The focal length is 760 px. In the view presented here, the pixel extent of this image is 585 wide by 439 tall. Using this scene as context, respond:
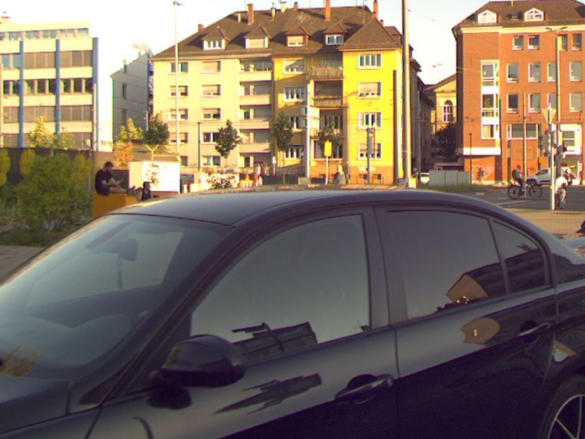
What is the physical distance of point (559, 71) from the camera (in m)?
68.0

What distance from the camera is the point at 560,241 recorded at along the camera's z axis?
3916 mm

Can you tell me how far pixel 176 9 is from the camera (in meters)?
39.4

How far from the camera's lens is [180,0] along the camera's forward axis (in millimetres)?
39538

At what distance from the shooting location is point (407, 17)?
33051 millimetres
